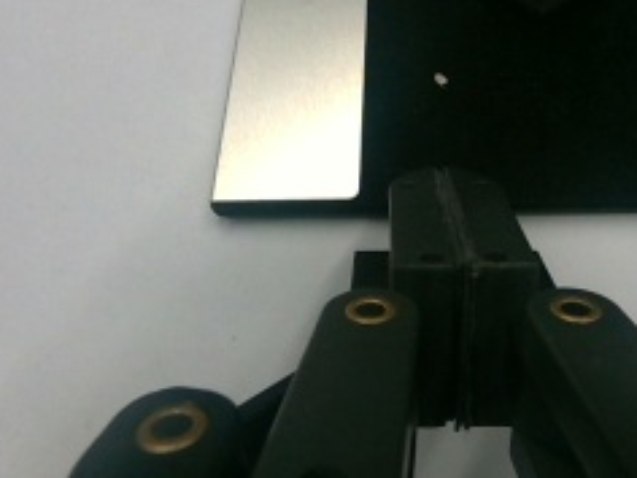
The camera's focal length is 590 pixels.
In camera coordinates, the spot at [101, 95] has a depth of 138 millimetres.
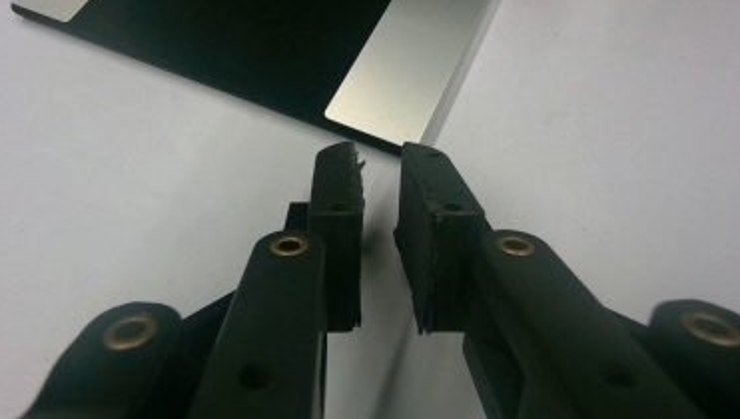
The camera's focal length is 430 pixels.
In camera coordinates, the spot at [328, 56] has a depth of 139 millimetres.
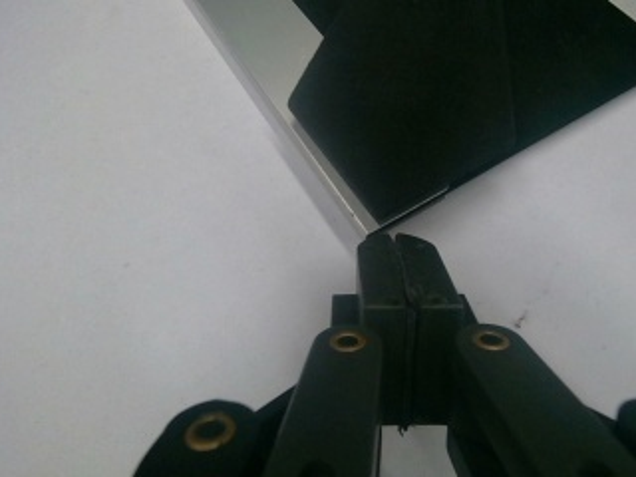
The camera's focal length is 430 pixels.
In camera coordinates, the spot at [384, 269] has a depth of 84 millimetres.
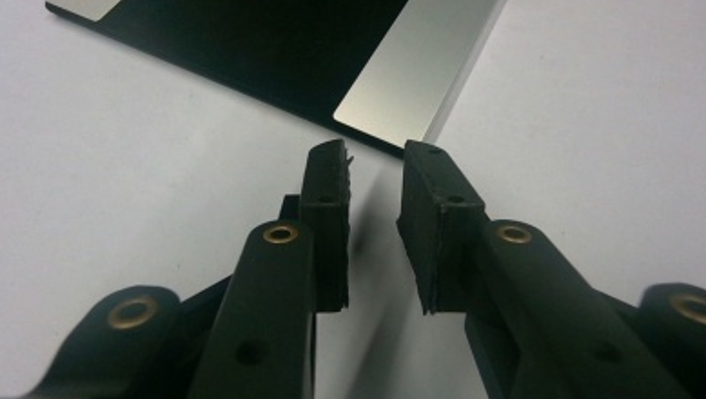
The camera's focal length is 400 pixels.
In camera coordinates, the spot at [216, 133] has a depth of 130 millimetres.
